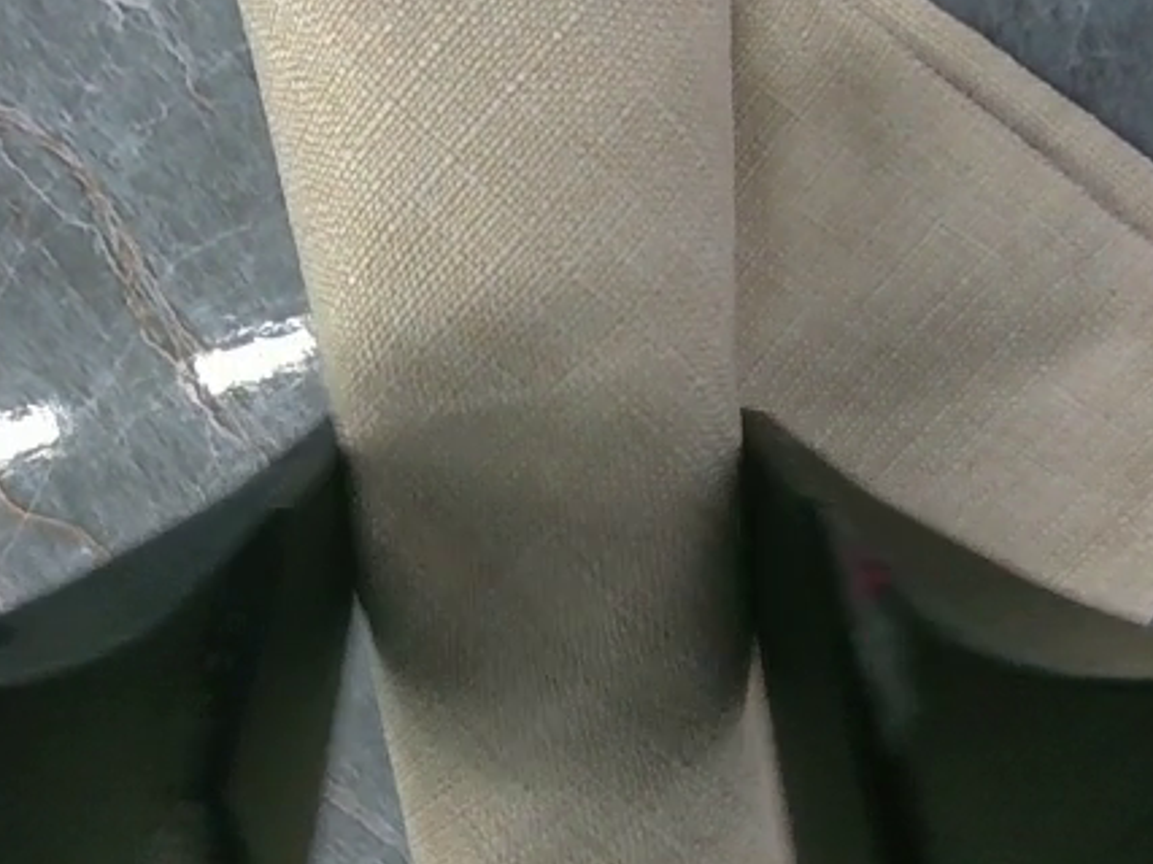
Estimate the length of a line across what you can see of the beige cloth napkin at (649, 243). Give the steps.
Real span: about 10.9 cm
Edges: (317, 318), (1115, 140)
Span in pixels = sqrt((1115 - 317)^2 + (318 - 140)^2) = 818 px
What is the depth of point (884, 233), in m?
0.150
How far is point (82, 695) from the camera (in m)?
0.061
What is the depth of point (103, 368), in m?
0.168
